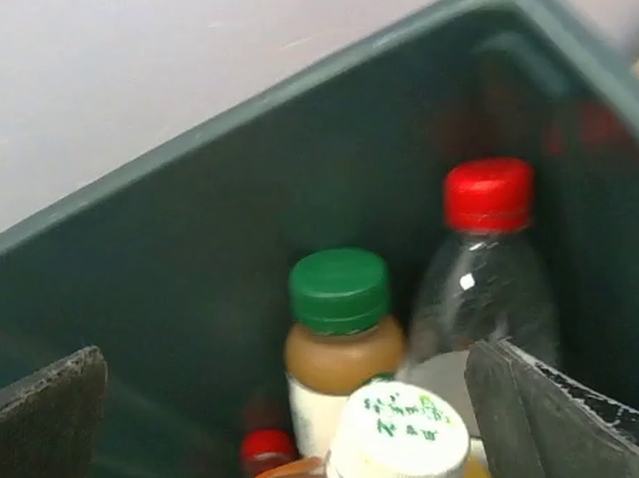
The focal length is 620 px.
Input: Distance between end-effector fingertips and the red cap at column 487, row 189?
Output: 0.111 m
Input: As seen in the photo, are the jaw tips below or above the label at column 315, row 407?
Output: above
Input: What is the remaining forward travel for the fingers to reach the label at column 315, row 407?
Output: 0.043 m
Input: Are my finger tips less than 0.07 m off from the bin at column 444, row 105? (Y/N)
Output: N
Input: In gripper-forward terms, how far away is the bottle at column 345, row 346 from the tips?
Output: 0.058 m
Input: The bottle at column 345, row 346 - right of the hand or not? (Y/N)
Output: Y
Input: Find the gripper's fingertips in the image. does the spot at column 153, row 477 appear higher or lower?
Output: lower
